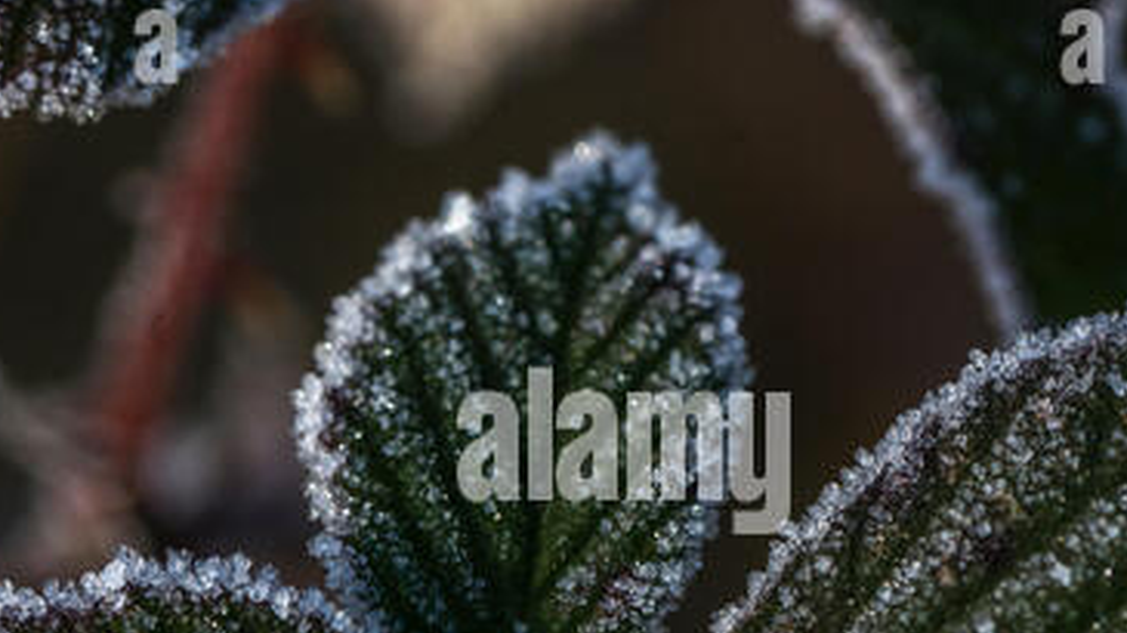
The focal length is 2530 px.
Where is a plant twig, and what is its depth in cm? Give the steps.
Position in the image: (177, 248)
Endpoints: (109, 458), (282, 20)
Size in pixels = sqrt((282 - 109)**2 + (458 - 20)**2) = 471 px
Real size ~ 3.2 cm
Depth = focal length * real size / size in pixels = 2530 * 3.2 / 471 = 17.2 cm
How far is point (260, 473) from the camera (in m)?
0.205
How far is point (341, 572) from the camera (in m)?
0.111
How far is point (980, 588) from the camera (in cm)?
10.6
